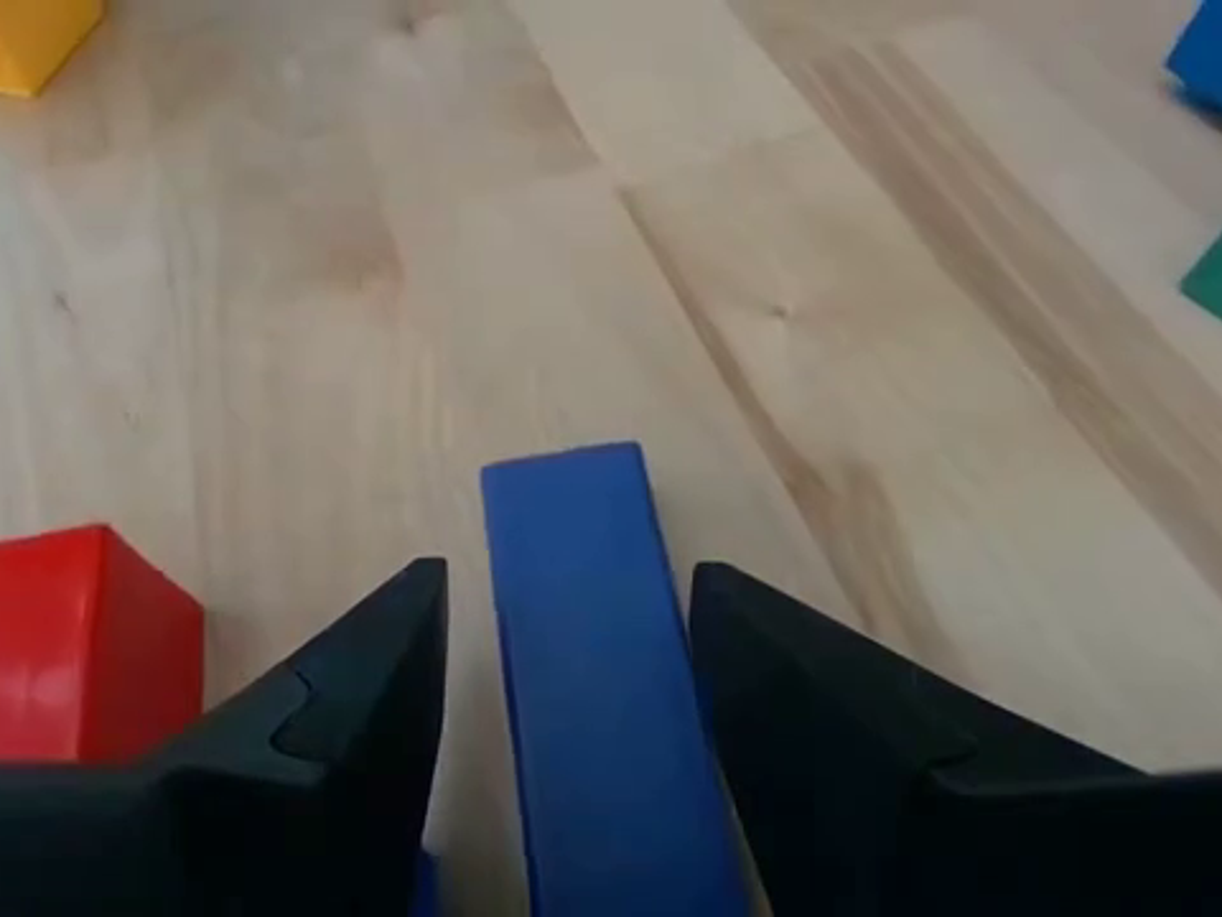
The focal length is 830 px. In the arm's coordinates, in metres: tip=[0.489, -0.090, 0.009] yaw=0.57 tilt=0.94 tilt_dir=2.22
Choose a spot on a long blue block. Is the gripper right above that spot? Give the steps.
Long blue block: at (596, 668)
Going straight down, the gripper lands at: (571, 610)
Offset right in the picture: about 0.003 m
Offset up in the picture: about -0.008 m
Picture right, in the arm's axes = (cos(yaw), sin(yaw)) = (cos(0.57), sin(0.57)) = (0.842, 0.540)
Picture up, in the arm's axes = (-sin(yaw), cos(yaw)) = (-0.540, 0.842)
Move = offset right * picture right + offset up * picture up = 0.003 * (0.842, 0.540) + (-0.008) * (-0.540, 0.842) = (0.007, -0.005) m
Target = tip + move = (0.489, -0.090) + (0.007, -0.005) = (0.496, -0.095) m
Distance to move = sqrt(0.007^2 + (-0.005)^2) = 0.009 m
Lined up (within 0.02 m)? 0.009 < 0.02, so yes
